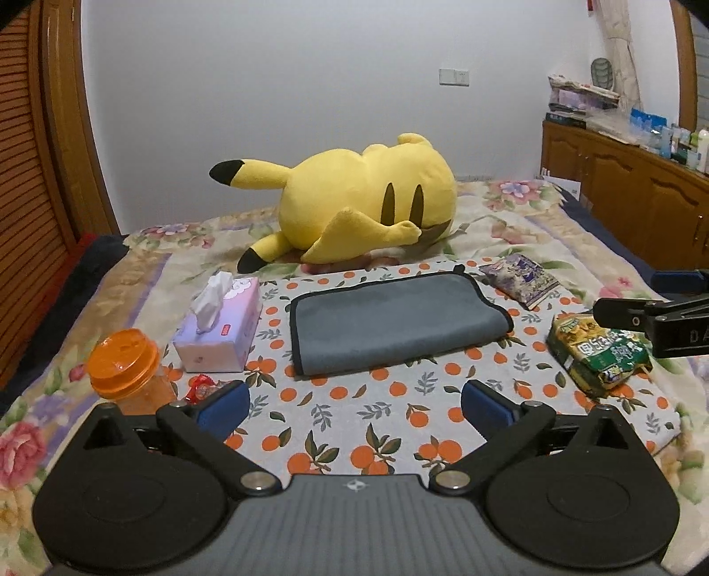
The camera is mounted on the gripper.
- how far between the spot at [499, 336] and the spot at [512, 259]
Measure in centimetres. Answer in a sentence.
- In the real scene, the spot at [499, 336] and the spot at [512, 259] are separated by 19.0 cm, point to point.
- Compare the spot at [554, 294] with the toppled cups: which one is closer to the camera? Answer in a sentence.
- I can't spot any toppled cups.
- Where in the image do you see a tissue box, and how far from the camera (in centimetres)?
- [220, 325], 39.5 cm
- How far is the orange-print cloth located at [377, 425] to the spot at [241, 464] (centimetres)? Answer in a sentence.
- The real-world distance between the orange-print cloth located at [377, 425] and the spot at [241, 464] is approximately 28.6 cm.
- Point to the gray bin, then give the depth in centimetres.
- I can't spot any gray bin.
